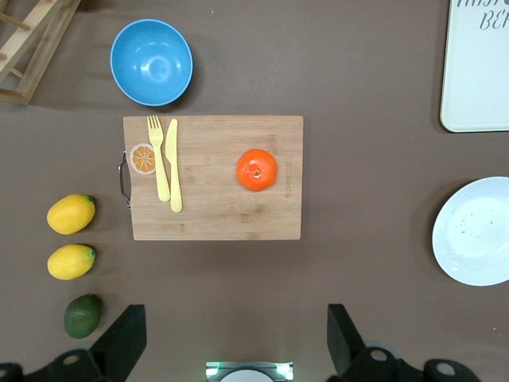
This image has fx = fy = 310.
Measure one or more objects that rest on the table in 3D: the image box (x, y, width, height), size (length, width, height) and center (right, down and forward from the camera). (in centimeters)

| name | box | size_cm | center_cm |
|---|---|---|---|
| blue bowl | [111, 19, 82, 87] | [13.1, 12.8, 4.8] | [-17.3, -21.7, 53.6] |
| yellow lemon | [47, 194, 48, 41] | [7.6, 6.2, 5.9] | [-33.4, 3.9, 57.9] |
| yellow lemon | [47, 244, 48, 36] | [7.5, 6.0, 5.9] | [-34.6, 13.0, 59.7] |

